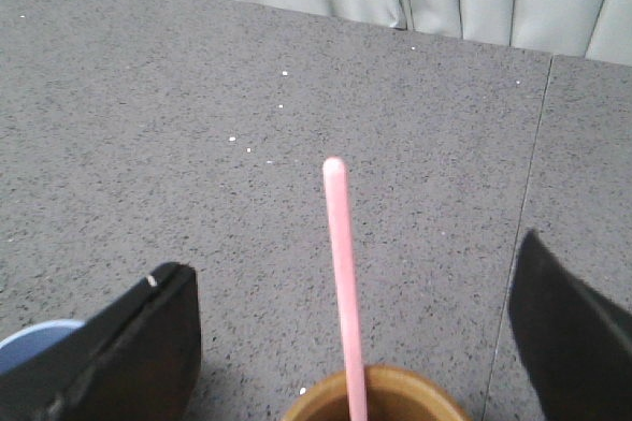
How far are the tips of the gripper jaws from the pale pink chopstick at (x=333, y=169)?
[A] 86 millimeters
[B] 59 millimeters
B
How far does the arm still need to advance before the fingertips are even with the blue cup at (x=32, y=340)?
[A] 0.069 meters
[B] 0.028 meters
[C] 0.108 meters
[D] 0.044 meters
C
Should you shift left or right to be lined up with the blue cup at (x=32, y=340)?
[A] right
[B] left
B
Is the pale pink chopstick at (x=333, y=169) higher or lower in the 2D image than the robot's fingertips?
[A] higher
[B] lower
A
